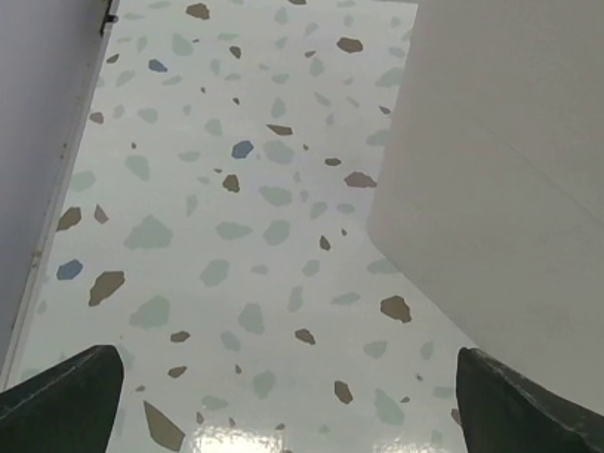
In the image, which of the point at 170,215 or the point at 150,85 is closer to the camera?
the point at 170,215

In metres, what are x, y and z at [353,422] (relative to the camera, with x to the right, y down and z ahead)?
(0.028, 0.107, 0.307)

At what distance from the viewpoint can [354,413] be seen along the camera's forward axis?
30.9 cm

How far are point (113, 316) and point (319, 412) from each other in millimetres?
131

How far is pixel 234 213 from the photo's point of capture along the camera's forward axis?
0.365 meters

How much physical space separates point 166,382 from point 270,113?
0.627ft

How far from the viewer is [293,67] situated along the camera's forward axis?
418mm

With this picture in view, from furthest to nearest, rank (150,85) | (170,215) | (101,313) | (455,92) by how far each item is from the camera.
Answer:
(150,85) → (170,215) → (101,313) → (455,92)

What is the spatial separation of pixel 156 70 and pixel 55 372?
0.332m

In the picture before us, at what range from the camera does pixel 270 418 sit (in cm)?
30.9

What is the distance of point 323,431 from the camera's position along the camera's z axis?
0.305 metres

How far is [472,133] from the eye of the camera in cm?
21.8

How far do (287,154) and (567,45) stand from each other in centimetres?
23.8

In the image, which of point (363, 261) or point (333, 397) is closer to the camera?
point (333, 397)

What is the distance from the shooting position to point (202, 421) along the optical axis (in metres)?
0.308

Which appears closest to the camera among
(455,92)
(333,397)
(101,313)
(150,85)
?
(455,92)

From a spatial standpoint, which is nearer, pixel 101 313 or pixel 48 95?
pixel 101 313

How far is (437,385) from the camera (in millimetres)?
316

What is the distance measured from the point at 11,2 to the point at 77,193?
0.125 meters

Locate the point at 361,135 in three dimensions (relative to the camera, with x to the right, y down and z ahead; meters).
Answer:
(0.041, -0.061, 0.392)

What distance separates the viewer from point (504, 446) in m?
0.109

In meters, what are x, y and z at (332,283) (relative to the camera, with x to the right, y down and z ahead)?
(0.018, 0.034, 0.344)

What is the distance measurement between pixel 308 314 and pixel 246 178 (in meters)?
0.100
